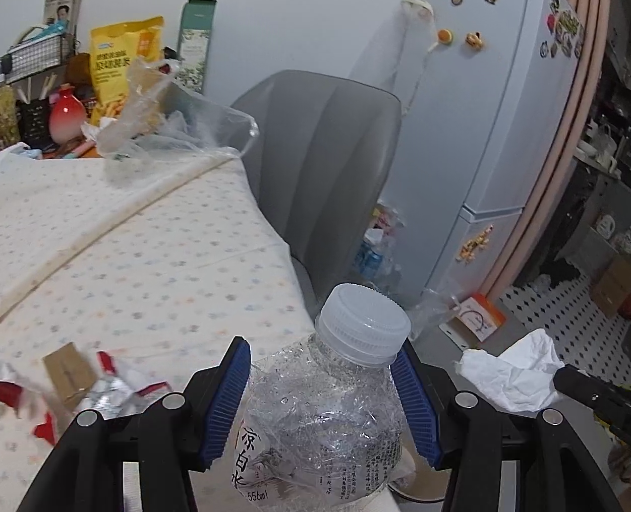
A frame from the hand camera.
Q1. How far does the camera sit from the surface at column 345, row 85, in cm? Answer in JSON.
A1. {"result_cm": 67.5}

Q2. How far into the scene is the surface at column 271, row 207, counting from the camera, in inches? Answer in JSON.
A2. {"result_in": 32.1}

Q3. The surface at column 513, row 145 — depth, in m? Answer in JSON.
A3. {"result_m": 0.778}

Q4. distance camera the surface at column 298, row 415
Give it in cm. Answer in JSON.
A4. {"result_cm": 10.4}

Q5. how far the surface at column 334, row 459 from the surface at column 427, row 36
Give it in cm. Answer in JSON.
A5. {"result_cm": 118.4}

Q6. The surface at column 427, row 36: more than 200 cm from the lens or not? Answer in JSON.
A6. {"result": false}

